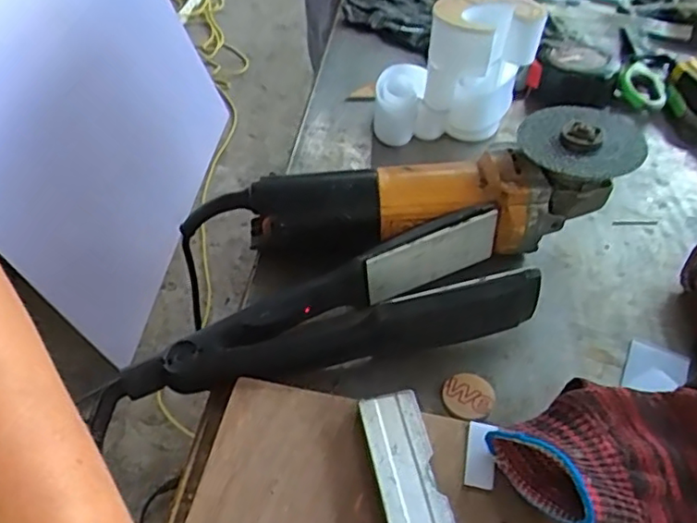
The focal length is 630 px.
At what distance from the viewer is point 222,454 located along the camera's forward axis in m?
0.36

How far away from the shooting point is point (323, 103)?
639 millimetres

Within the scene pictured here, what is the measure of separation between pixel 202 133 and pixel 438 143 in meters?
1.08

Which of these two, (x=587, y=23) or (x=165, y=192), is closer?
(x=587, y=23)

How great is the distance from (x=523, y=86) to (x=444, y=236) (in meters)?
0.31

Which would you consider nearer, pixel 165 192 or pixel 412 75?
pixel 412 75

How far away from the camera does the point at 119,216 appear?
4.939 ft

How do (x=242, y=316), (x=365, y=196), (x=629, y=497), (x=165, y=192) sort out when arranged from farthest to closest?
1. (x=165, y=192)
2. (x=365, y=196)
3. (x=242, y=316)
4. (x=629, y=497)

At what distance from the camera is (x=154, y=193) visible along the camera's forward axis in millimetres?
1527

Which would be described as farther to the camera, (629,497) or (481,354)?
(481,354)

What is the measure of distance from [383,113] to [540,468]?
0.37 m

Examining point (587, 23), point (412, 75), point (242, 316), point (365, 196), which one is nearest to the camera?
point (242, 316)

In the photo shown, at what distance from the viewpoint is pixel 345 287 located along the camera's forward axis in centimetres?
44.0

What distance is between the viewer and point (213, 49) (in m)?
2.07

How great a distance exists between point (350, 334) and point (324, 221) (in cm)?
9.8

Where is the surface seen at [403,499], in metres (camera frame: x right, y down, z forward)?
(0.029, 0.126, 0.335)

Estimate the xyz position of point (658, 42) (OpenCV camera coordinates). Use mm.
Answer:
(369, -260, 752)

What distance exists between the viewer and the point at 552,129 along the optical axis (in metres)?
0.47

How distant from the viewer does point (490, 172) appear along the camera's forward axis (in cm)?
46.2

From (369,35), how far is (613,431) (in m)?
0.53

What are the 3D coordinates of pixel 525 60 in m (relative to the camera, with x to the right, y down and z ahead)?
(0.158, -0.180, 0.566)

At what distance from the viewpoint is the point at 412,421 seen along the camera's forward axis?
0.36 m
